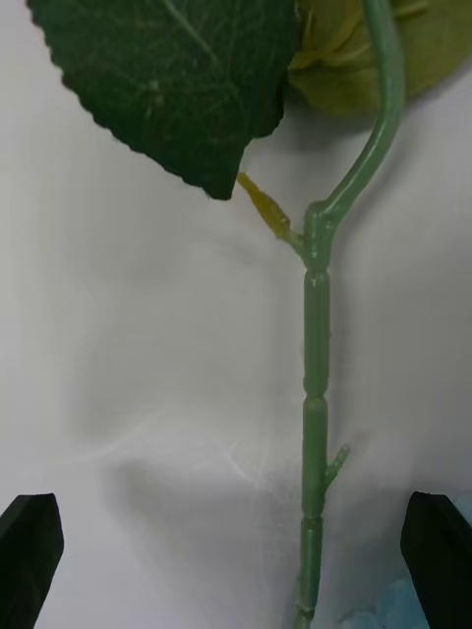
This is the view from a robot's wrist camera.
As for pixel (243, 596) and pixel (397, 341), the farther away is pixel (243, 596).
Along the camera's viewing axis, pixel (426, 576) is 9.0 cm out.
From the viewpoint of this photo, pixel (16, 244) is 10.8 cm away.
